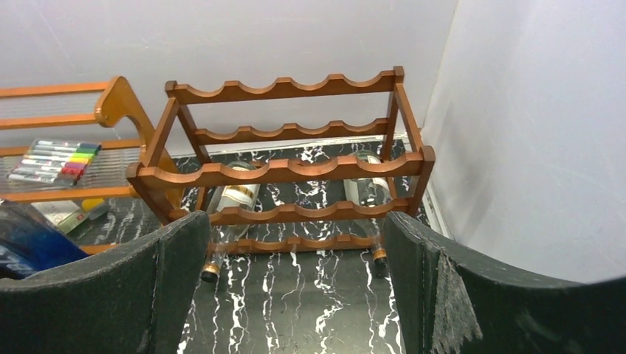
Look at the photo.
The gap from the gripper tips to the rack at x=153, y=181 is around 14.8 inches.
